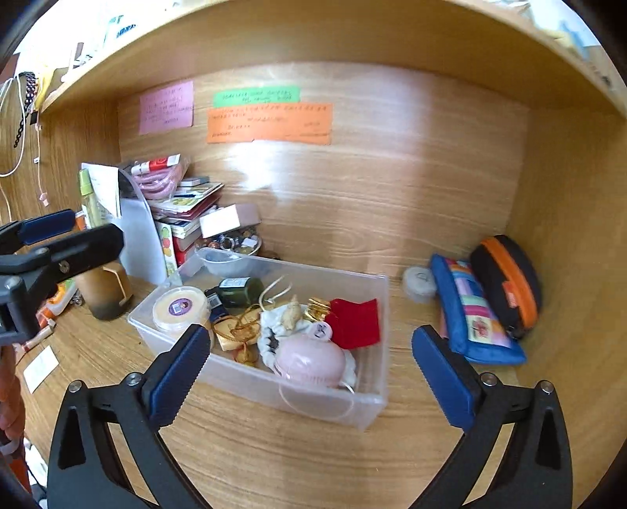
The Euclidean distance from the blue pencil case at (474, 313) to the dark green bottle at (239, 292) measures 29.2 centimetres.
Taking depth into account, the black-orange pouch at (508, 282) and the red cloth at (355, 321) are 19.9 centimetres apart.
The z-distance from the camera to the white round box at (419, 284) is 35.2 centimetres.
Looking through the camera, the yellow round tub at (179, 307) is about 23.3 centimetres away.
